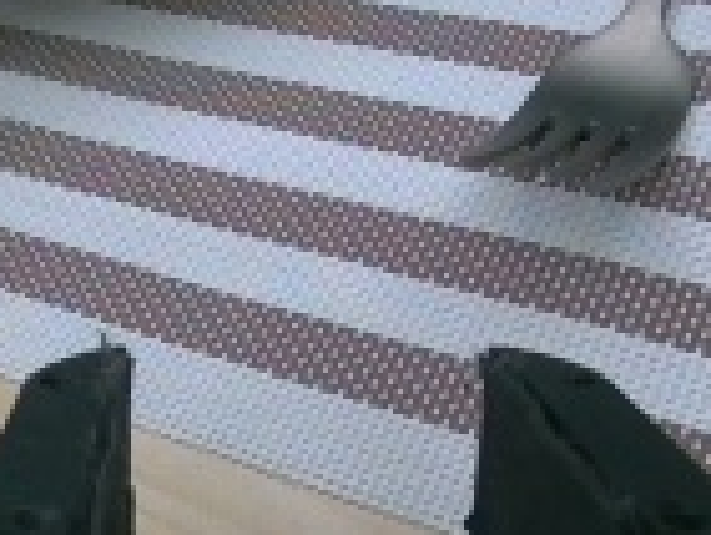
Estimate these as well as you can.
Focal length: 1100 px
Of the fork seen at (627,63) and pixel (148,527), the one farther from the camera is the fork seen at (627,63).
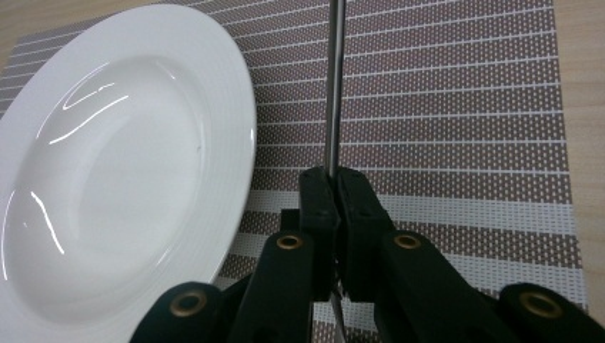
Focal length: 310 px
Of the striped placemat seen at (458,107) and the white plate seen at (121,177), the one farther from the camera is the white plate.
